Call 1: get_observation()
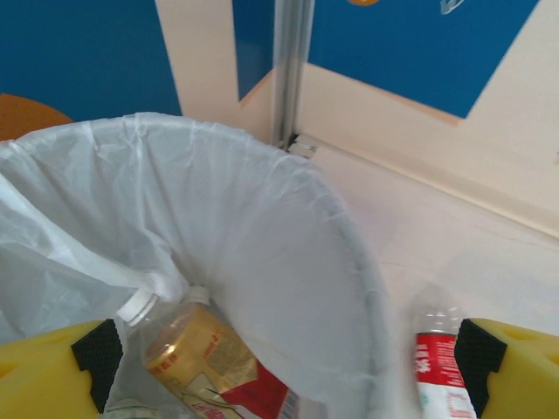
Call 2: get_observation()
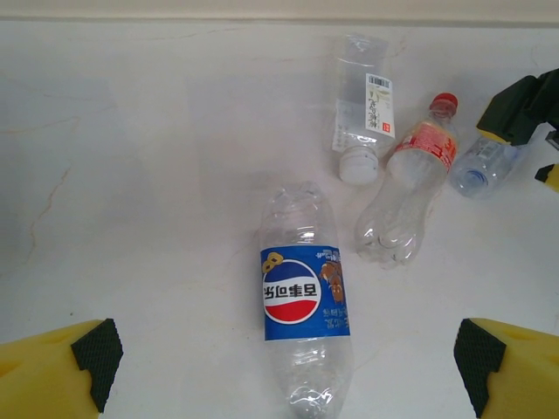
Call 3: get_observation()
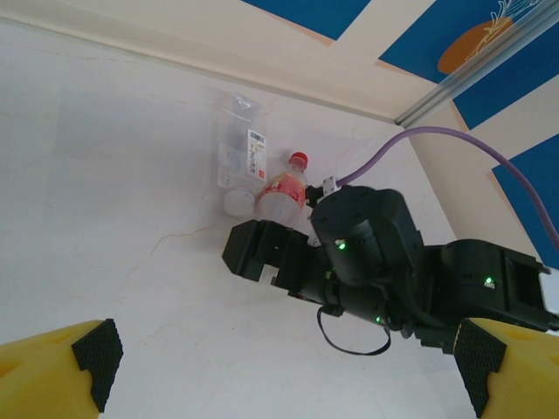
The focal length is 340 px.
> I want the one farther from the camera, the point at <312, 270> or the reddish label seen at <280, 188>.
the reddish label seen at <280, 188>
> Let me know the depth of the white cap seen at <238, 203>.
approx. 45.6 centimetres
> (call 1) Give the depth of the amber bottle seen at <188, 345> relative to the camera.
approx. 27.6 centimetres
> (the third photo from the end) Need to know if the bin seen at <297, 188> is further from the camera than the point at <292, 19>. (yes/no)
no
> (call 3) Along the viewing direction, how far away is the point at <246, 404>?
approx. 37.8 centimetres
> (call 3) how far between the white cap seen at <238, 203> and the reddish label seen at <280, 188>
approx. 6.6 centimetres
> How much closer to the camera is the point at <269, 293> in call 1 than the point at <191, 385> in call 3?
8.9 centimetres
